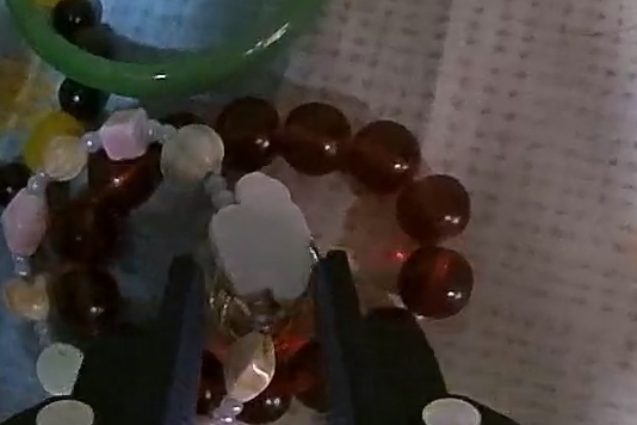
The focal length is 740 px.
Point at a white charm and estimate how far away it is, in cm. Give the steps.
Pixel: (261, 239)
Edges: (235, 187), (291, 299)
Size in pixels = √((291 - 235)² + (299 - 187)²) = 125 px
Physical size ≈ 2.1 cm
Depth = focal length · physical size / size in pixels = 740 · 2.1 / 125 = 12.4 cm
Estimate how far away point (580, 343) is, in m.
0.121
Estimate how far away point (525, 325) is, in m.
0.124
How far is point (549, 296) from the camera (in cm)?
12.5
